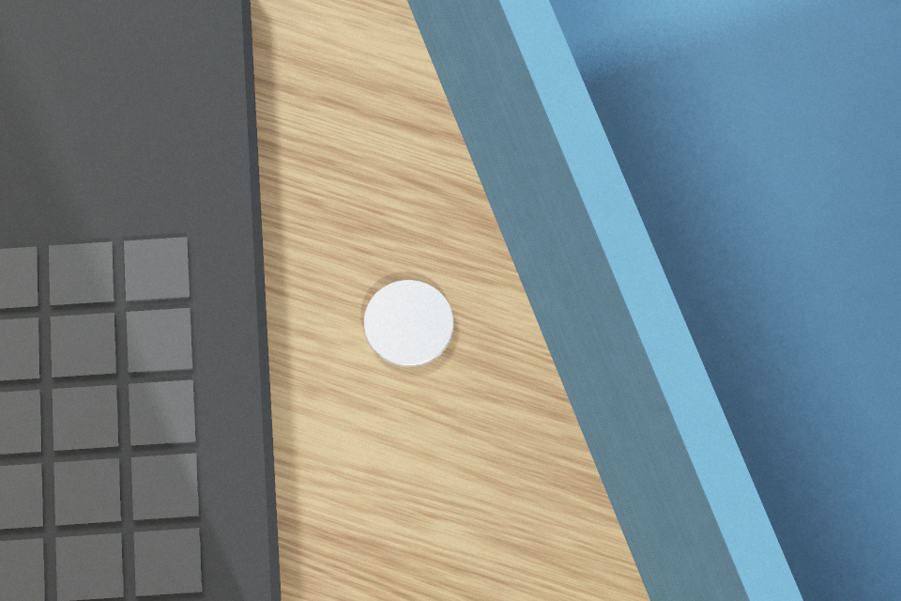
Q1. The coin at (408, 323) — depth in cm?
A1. It's 70.1 cm away.

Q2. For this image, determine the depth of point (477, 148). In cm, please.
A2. I'd estimate 70.3 cm.

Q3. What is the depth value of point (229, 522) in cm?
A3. It's about 67.3 cm away.

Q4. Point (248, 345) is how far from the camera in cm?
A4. Somewhere near 68.8 cm.

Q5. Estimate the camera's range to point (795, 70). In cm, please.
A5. Roughly 72.4 cm.

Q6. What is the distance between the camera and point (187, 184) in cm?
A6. Somewhere near 70.2 cm.

